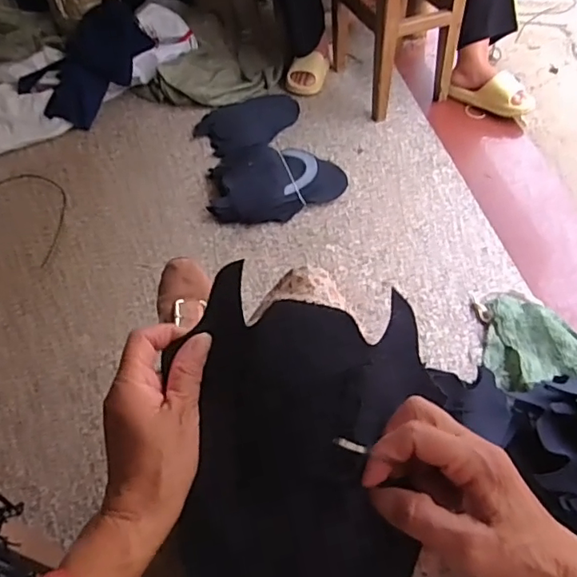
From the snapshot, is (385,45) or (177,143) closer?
(385,45)

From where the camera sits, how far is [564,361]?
921 mm

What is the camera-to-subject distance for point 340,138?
138.8cm

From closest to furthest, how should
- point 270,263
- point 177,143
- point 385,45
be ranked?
point 270,263 < point 385,45 < point 177,143

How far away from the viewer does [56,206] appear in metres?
1.285

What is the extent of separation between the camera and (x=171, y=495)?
0.325 meters

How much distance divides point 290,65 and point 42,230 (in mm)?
819

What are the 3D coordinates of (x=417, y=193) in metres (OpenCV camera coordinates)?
(0.298, -0.220, 1.241)

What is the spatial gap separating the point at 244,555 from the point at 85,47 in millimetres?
1549

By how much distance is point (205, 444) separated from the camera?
0.352 m

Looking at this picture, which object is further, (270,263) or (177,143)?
(177,143)

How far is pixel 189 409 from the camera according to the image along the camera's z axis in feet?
1.138

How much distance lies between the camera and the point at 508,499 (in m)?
0.296

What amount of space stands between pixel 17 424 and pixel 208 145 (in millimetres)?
789

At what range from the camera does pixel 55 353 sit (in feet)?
3.358

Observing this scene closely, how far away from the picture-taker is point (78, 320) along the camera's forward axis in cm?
107.5

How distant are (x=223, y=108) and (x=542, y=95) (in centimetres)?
91.1

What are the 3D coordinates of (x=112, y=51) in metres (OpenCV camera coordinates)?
(-0.494, -0.665, 1.507)

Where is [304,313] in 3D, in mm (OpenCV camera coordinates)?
(10, 17, 360)

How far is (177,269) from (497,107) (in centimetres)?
103.9

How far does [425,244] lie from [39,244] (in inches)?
33.44

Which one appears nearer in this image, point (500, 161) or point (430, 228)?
point (430, 228)

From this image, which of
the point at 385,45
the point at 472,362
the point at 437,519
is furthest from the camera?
the point at 385,45
